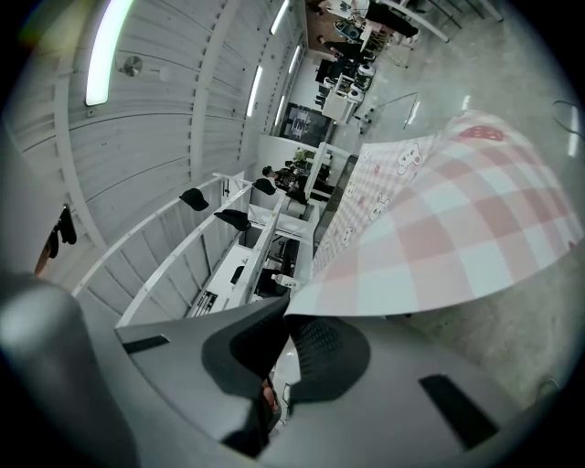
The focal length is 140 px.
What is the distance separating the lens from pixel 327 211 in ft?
3.078

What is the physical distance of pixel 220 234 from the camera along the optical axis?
45.32 inches

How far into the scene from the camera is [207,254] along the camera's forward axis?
1.051 metres

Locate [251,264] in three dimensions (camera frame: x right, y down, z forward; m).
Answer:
(-0.247, 0.191, 0.784)

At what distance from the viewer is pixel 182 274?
0.765m

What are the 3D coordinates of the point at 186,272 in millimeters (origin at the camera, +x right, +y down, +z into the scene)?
(-754, 285, 805)

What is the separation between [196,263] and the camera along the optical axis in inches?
35.74

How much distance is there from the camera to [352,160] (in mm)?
755

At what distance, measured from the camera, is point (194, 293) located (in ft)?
3.208

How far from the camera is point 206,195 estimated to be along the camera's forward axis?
1.312 m

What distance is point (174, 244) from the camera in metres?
1.056
